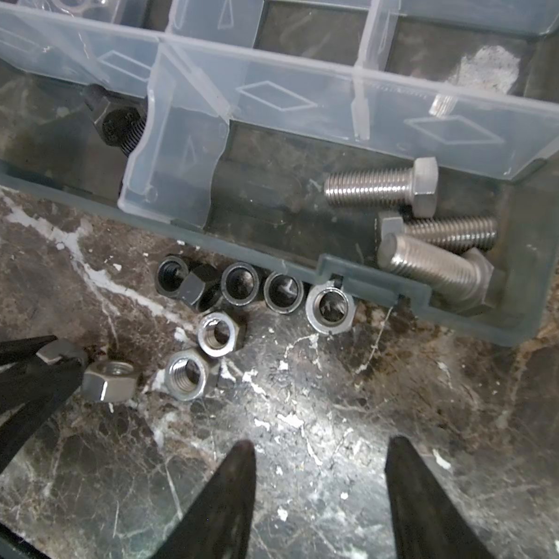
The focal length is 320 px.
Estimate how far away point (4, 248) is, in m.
0.197
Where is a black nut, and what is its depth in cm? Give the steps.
Location: (199, 288)
Endpoints: (188, 305), (216, 268)
Size in the image = √((216 − 188)² + (305 − 268)²) = 46 px
Actual size ≈ 2.1 cm
Depth = focal length × actual size / size in the image = 320 × 2.1 / 46 = 14.6 cm
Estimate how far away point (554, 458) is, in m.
0.138
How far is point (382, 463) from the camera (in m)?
0.151
